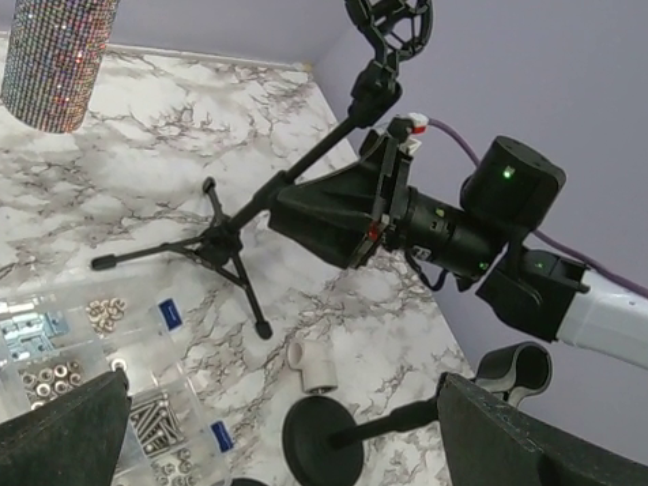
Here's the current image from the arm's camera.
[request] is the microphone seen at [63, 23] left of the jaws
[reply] Yes
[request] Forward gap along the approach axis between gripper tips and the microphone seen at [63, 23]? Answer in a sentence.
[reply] The approach depth from the fingertips to the microphone seen at [63, 23] is about 16.1 cm.
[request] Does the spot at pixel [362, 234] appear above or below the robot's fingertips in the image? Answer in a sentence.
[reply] The spot at pixel [362, 234] appears above the robot's fingertips in the image.
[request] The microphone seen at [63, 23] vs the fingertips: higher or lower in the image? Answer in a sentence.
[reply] In the image, the microphone seen at [63, 23] appears higher than the fingertips.
